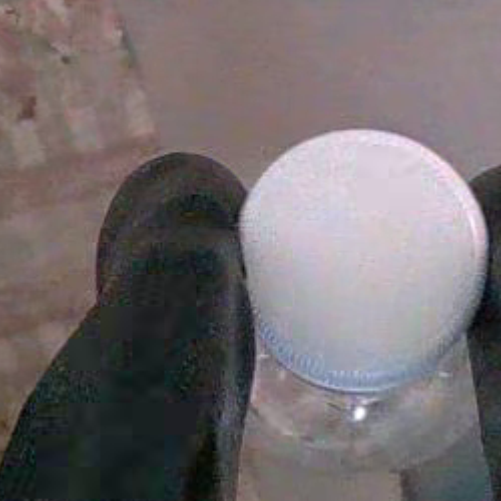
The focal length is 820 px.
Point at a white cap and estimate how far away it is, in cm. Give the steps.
Pixel: (361, 227)
Edges: (363, 131), (363, 391)
Size in the image = 391 − 131 = 260 px
Actual size ≈ 2.7 cm
Distance = focal length × actual size / size in the image = 820 × 2.7 / 260 = 8.5 cm
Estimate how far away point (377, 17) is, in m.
0.615
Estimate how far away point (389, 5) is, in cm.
61.3
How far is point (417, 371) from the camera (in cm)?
8.4
